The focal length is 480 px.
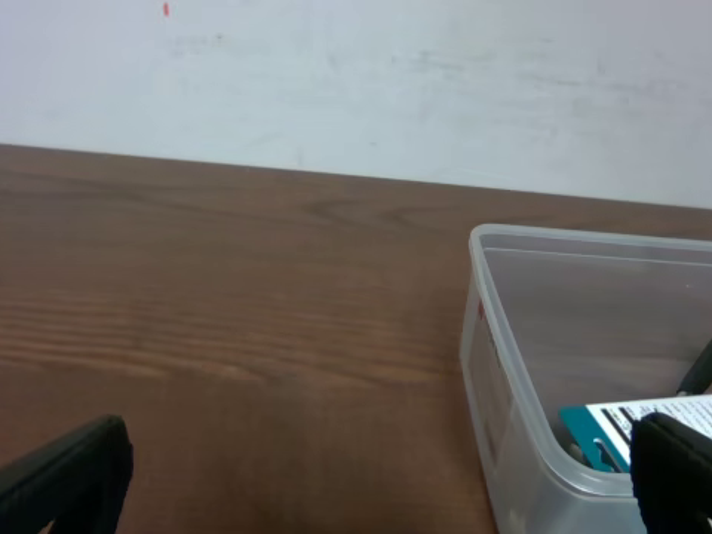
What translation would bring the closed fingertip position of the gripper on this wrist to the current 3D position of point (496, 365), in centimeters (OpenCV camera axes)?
(6.1, 1.4, 13.5)

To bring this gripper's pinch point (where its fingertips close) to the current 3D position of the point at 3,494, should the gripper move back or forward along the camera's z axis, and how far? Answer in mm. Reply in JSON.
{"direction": "back", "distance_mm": 29}

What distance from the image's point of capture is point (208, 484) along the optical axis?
0.26 metres

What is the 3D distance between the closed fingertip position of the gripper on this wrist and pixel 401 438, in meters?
0.20

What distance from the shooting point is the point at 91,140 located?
59.8 centimetres

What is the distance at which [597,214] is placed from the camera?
58.1cm

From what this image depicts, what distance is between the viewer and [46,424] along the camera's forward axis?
280mm

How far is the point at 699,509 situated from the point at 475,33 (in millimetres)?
532

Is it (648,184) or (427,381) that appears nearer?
(427,381)

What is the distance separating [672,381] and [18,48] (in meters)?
0.71

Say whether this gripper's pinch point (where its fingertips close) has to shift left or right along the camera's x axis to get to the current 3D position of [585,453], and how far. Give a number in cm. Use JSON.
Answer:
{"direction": "right", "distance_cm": 10.9}

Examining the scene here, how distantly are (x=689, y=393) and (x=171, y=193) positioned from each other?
1.648 feet

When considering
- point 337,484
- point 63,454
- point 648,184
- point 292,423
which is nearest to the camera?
point 63,454

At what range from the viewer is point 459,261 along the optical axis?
1.506 feet

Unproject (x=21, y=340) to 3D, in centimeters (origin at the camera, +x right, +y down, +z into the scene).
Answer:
(-21.9, 4.8, 33.4)

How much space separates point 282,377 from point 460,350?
0.408 ft

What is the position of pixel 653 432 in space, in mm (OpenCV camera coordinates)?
(52, 29, 80)

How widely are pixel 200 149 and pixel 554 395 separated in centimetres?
48.3

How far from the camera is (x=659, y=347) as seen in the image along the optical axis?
1.173 feet

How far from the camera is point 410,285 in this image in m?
0.42

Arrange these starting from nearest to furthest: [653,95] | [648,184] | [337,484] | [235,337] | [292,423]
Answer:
[337,484], [292,423], [235,337], [653,95], [648,184]

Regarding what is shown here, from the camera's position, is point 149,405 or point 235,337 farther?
point 235,337

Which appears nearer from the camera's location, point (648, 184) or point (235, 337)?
point (235, 337)

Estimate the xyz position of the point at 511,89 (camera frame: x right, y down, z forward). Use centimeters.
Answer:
(17.9, -20.5, 54.2)

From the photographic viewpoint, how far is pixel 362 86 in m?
0.54

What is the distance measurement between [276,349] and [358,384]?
6.5 cm

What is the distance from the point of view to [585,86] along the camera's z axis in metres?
0.54
